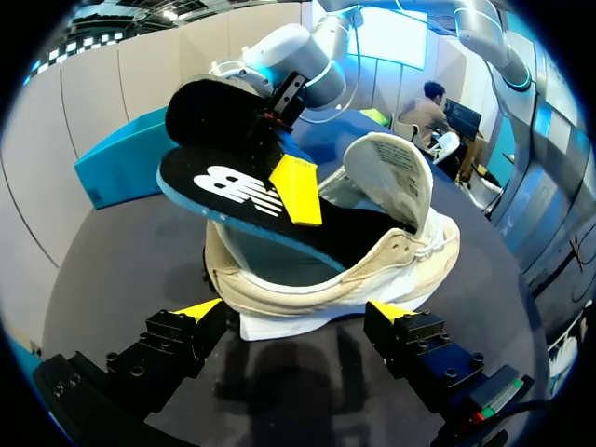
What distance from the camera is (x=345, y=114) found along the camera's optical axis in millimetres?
771

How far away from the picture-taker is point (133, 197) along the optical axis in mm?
317

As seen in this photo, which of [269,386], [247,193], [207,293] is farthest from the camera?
[207,293]

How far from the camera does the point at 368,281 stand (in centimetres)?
11.4

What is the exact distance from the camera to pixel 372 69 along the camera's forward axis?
1.457 meters

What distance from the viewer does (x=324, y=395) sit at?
0.125m

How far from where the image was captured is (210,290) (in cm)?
19.7

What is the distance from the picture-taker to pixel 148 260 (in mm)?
219

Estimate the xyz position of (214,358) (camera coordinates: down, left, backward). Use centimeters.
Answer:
(12.3, 7.7, -14.6)

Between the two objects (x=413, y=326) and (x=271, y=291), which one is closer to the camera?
(x=413, y=326)

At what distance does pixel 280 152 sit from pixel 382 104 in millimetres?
2304

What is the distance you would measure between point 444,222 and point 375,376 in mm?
180

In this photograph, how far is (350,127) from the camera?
0.618 metres

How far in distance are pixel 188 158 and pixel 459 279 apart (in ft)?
1.078

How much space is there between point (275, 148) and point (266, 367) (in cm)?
17.9

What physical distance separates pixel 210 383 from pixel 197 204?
0.166 metres

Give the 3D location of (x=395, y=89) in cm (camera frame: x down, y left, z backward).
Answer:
(-154.6, -110.9, -158.6)

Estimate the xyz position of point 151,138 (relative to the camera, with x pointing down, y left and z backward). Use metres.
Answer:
(-0.156, 0.250, -0.246)

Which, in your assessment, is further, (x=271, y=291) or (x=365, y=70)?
(x=365, y=70)

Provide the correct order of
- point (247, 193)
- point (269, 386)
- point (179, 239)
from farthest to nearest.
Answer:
point (179, 239), point (269, 386), point (247, 193)

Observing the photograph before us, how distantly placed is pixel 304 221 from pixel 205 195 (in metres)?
0.052

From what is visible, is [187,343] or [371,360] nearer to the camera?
[187,343]

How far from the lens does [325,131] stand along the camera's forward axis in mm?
558
